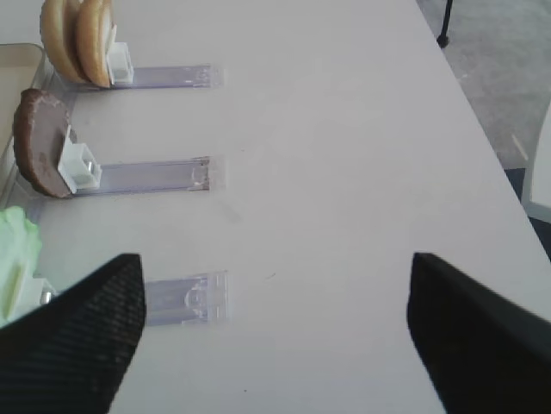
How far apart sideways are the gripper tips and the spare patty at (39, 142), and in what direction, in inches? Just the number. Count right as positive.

-7.2

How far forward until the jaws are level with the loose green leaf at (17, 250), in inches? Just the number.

5.7

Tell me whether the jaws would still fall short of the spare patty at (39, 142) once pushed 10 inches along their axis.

No

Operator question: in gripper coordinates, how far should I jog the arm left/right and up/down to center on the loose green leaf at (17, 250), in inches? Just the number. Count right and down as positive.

-6.7, 2.8

